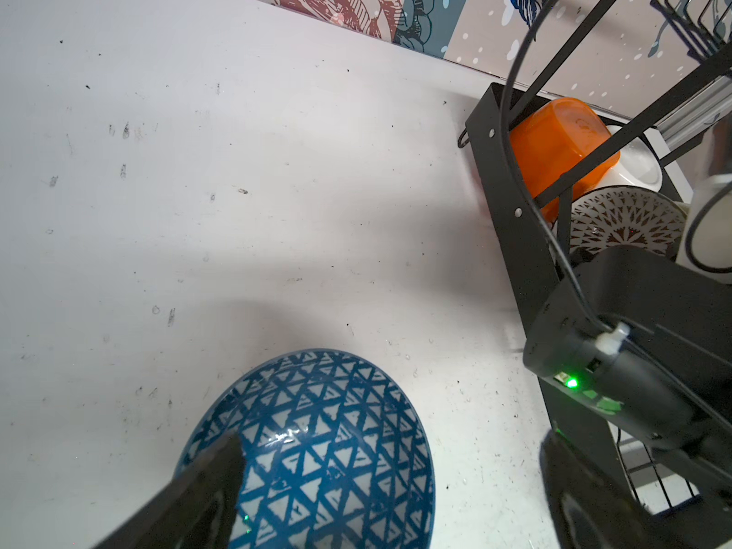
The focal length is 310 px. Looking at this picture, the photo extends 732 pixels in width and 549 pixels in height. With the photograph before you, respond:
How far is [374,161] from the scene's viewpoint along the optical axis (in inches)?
12.99

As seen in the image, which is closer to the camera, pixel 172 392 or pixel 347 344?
pixel 172 392

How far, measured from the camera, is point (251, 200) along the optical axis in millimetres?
272

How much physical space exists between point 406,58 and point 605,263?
0.40 metres

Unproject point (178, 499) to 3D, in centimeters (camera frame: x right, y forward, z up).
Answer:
(-4.2, 7.4, -4.7)

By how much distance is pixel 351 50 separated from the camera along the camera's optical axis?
0.39 meters

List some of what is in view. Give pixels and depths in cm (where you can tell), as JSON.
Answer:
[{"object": "brown-patterned bowl", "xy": [627, 223], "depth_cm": 27.2}, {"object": "blue triangle-patterned bowl", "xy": [332, 452]}]

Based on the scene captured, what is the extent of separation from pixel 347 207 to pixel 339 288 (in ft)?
0.26

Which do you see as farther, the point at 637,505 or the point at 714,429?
the point at 714,429

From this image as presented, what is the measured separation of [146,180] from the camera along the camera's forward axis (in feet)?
0.83

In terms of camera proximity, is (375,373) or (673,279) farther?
(375,373)

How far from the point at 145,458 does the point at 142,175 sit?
0.619ft

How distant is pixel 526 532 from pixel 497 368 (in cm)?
11.5

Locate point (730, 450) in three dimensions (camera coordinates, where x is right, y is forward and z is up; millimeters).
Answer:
(139, 108, -63)

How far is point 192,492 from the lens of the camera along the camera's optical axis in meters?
0.08

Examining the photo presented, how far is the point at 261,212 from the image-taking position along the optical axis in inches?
10.65

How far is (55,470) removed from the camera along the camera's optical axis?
0.18 meters

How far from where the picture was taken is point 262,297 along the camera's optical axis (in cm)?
24.5
